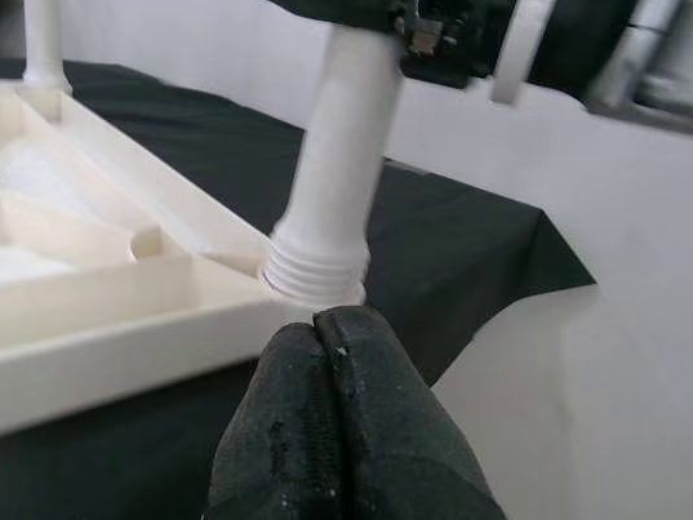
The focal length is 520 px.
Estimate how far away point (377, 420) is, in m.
0.06
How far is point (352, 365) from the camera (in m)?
0.07
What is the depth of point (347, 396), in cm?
7.0
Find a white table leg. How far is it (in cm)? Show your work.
Position in the image: (319, 258)
Opposite edges: (309, 305), (358, 29)
Span in the image = √((358 - 309)² + (305 - 29)²) = 280 px
Real span ≈ 12.8 cm
Distance from the camera = focal length × real span / span in the image = 520 × 12.8 / 280 = 23.8 cm
